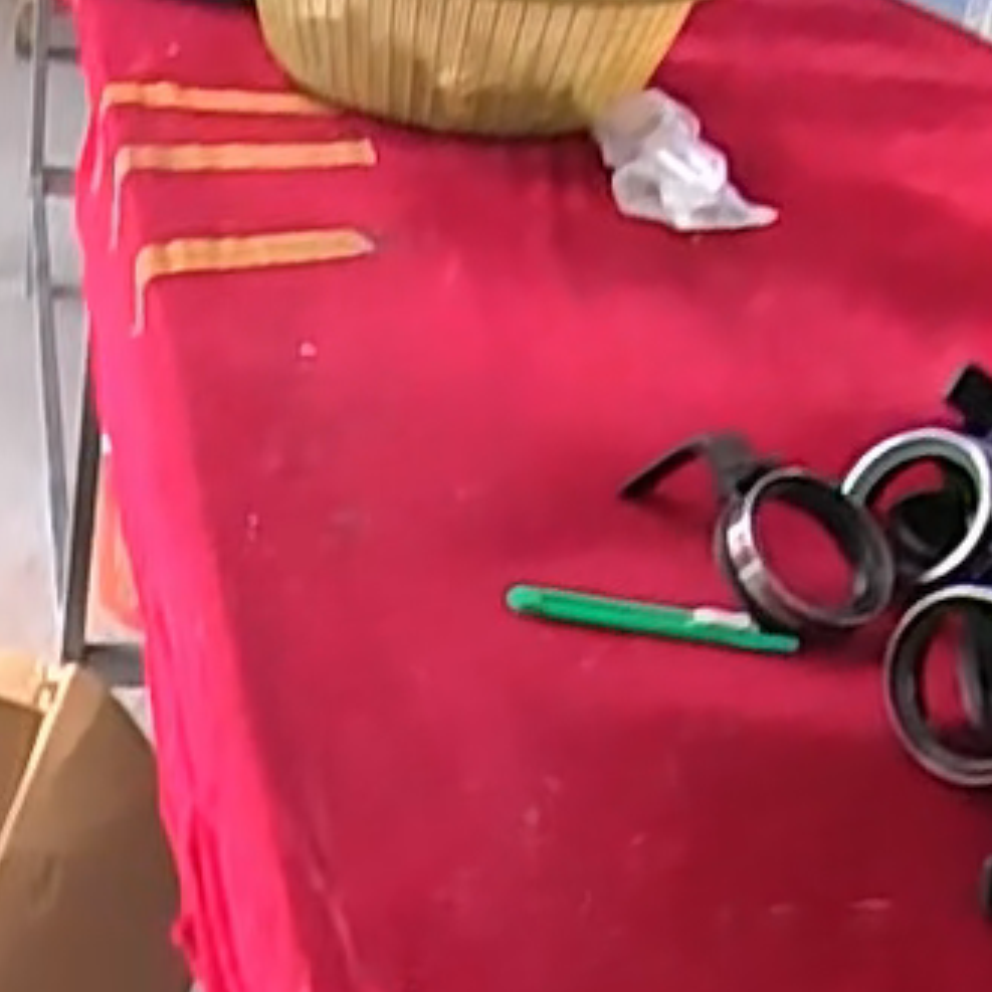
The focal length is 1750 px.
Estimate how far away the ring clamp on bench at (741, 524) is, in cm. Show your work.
Opposite edges: (675, 446), (868, 625)
Actual size ≈ 11.4 cm
Size in pixels = √((868 − 675)² + (625 − 446)²) = 263 px
Distance = focal length × actual size / size in pixels = 1750 × 11.4 / 263 = 75.9 cm
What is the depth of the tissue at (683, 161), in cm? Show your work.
Opposite edges: (640, 92), (756, 231)
Actual size ≈ 12.0 cm
Size in pixels = √((756 − 640)² + (231 − 92)²) = 181 px
Distance = focal length × actual size / size in pixels = 1750 × 12.0 / 181 = 116.0 cm
